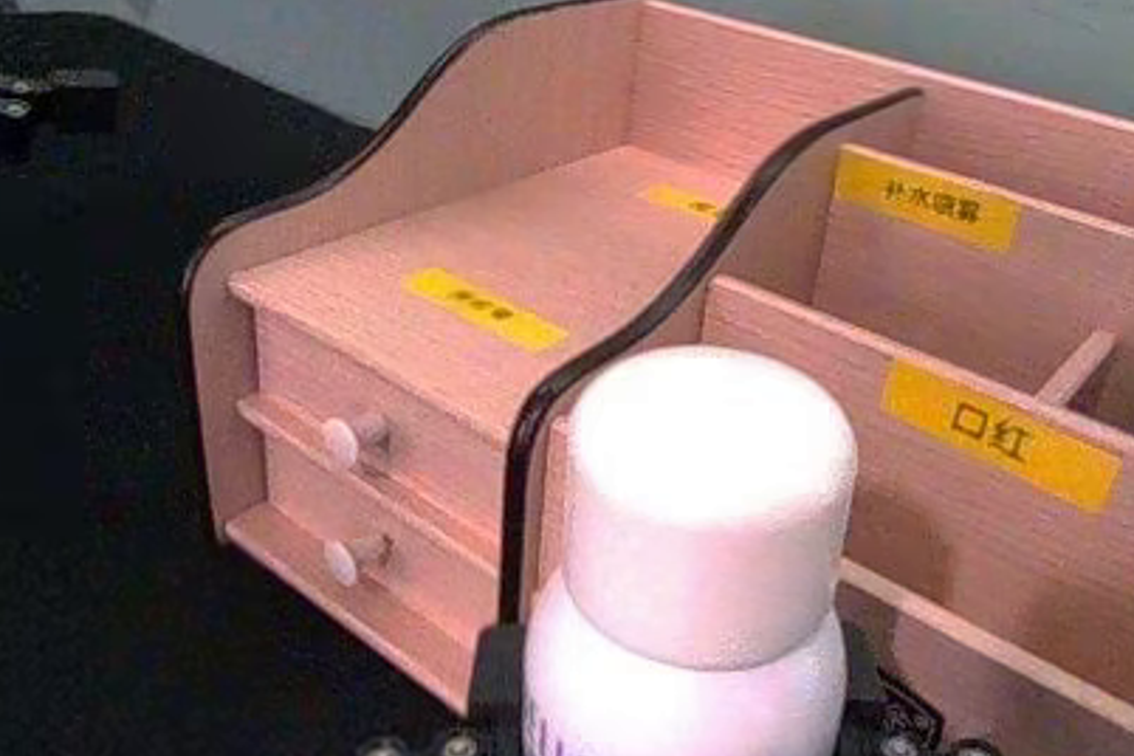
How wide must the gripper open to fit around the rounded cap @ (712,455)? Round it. 3 cm.
